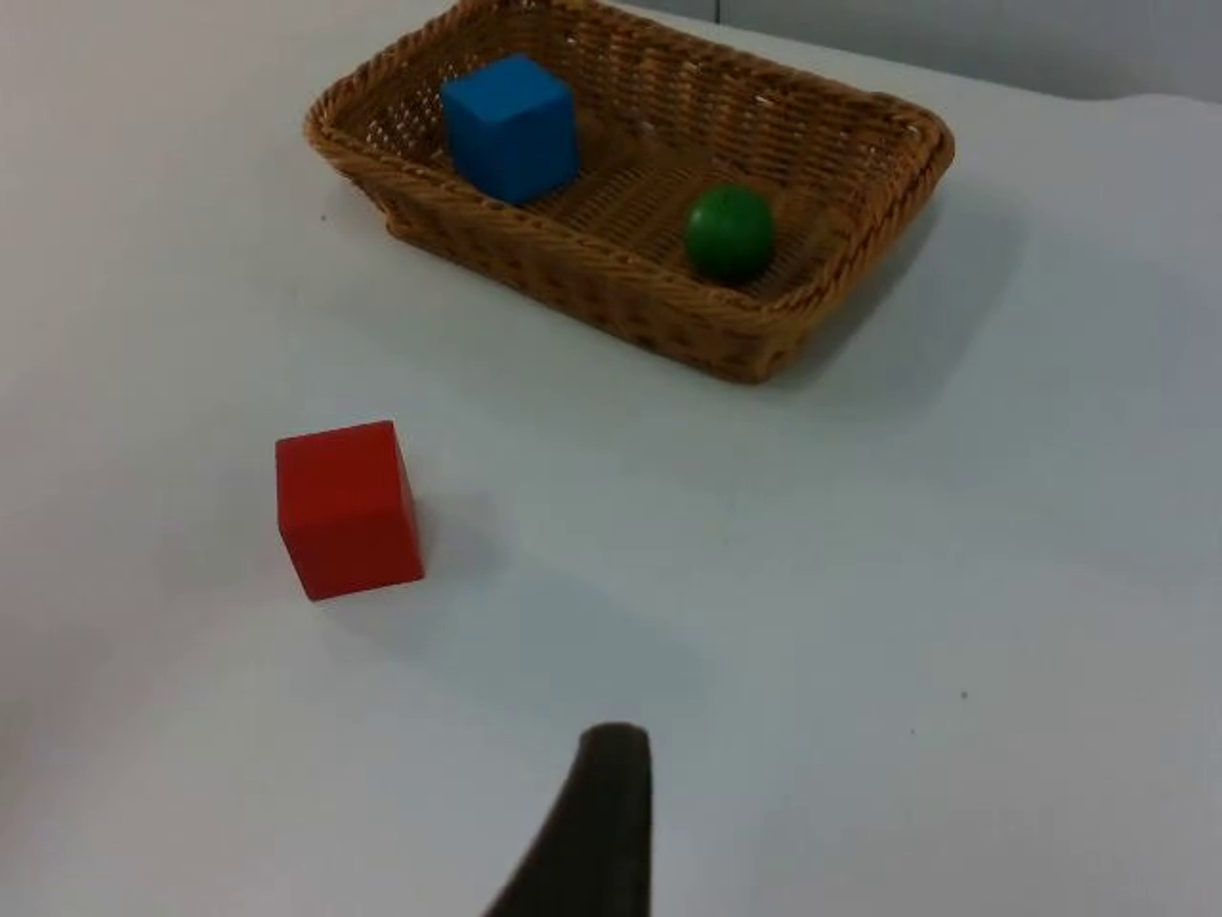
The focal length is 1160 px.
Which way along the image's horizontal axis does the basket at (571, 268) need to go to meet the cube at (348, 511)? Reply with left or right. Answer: left
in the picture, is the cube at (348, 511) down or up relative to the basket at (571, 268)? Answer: down
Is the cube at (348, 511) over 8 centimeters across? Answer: nope
